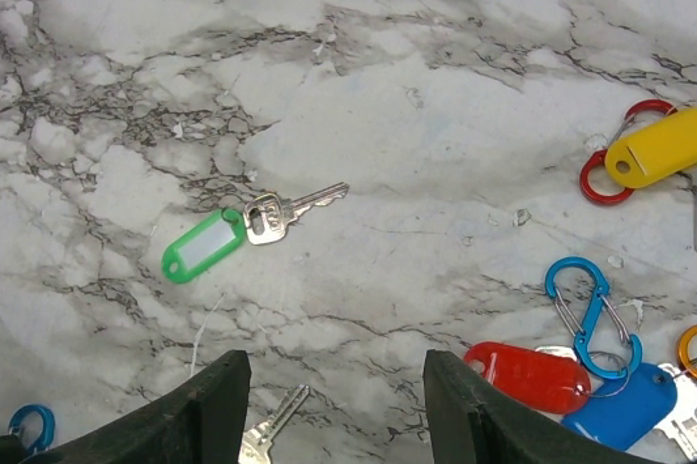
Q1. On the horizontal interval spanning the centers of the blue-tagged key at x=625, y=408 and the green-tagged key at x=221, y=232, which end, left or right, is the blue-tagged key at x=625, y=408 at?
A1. Right.

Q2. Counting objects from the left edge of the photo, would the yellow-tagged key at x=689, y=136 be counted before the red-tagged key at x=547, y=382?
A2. No.

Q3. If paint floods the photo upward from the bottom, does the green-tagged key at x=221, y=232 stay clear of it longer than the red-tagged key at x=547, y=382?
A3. Yes.

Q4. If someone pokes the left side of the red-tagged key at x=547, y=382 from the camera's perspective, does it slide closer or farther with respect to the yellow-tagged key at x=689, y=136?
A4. Closer.

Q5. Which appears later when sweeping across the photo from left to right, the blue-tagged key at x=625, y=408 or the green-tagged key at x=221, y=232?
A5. The blue-tagged key.

